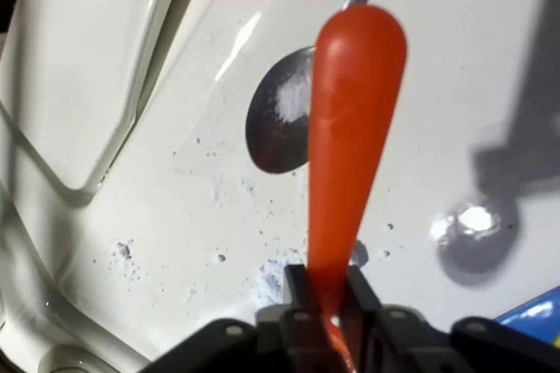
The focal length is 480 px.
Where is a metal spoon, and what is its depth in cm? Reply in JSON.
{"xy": [278, 109], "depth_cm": 22.3}
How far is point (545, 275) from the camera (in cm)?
24.2
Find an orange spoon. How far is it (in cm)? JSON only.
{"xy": [362, 44], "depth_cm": 9.1}
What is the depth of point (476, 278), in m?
0.257
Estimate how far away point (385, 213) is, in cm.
24.9
